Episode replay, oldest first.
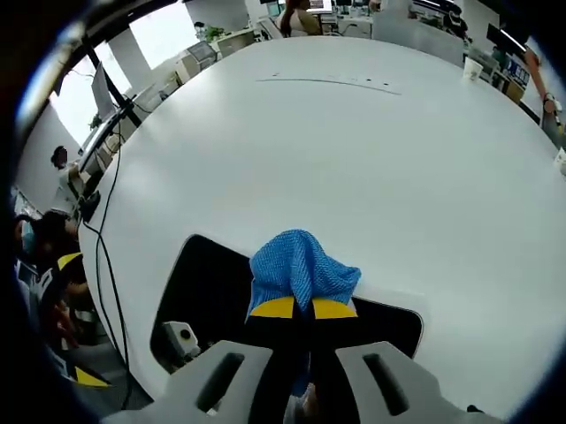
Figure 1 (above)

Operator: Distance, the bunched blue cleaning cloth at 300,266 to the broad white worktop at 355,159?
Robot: Around 13.0 centimeters.
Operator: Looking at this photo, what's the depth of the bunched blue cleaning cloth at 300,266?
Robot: Around 10.9 centimeters.
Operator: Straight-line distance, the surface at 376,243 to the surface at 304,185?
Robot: Around 8.5 centimeters.
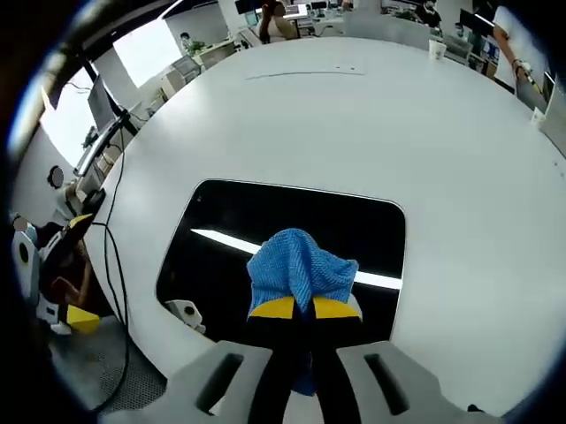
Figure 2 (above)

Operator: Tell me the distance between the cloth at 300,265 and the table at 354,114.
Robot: Around 22.1 centimeters.
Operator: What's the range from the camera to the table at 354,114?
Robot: Around 22.4 centimeters.
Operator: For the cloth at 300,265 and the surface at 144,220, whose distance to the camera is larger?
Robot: The surface at 144,220.
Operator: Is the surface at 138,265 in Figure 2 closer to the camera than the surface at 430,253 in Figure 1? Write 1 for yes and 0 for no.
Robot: 0
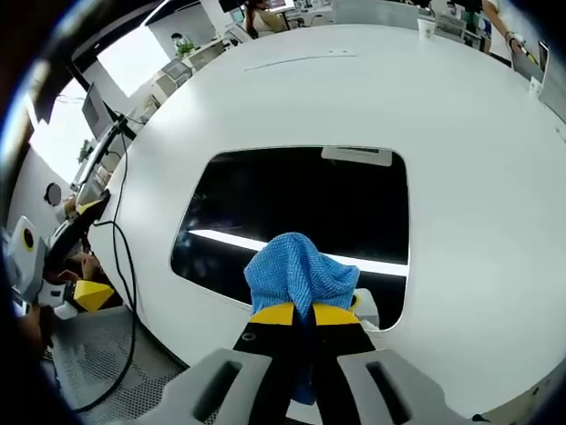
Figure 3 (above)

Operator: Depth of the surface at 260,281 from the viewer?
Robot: Around 11.5 centimeters.
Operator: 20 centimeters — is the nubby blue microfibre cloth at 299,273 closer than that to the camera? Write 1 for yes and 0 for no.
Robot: 1
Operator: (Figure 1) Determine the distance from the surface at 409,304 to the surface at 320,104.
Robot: Around 27.0 centimeters.
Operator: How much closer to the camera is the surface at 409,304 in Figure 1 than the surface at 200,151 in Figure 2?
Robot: 13.6 centimeters.
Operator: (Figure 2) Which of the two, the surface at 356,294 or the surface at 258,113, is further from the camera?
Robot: The surface at 258,113.
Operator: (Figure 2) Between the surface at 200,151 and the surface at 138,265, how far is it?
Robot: Around 19.1 centimeters.
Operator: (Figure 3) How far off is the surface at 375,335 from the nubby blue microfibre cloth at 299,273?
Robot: Around 7.7 centimeters.
